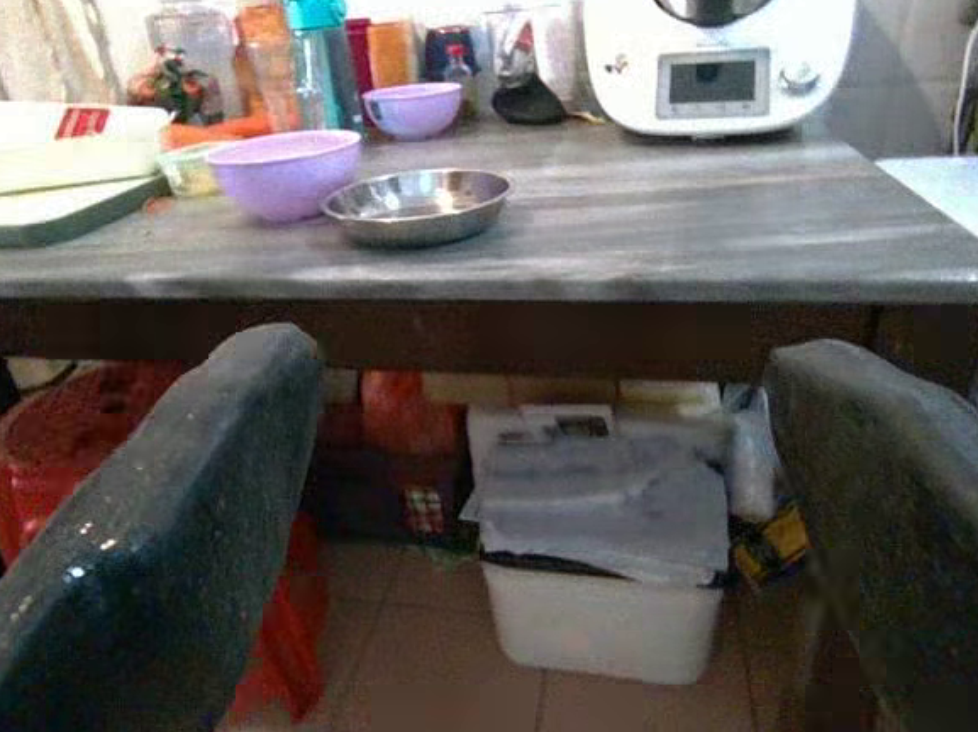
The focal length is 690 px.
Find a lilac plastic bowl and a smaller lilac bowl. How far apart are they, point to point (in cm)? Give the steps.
Lilac plastic bowl: pixel (285, 171), depth ≈ 57.1 cm
Smaller lilac bowl: pixel (414, 105), depth ≈ 89.7 cm
Gap across the image ≈ 17.6 cm
Depth gap = 89.7 − 57.1 = 32.6 cm
Distance = √(gap across the image² + depth gap²) = √(17.6² + 32.6²) = 37.0 cm
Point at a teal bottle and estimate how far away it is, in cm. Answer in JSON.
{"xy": [319, 27], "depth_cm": 82.5}
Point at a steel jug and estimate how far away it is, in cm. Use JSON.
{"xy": [717, 19], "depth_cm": 76.0}
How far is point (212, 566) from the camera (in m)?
0.065
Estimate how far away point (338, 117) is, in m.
0.861
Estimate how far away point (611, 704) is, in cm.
93.2
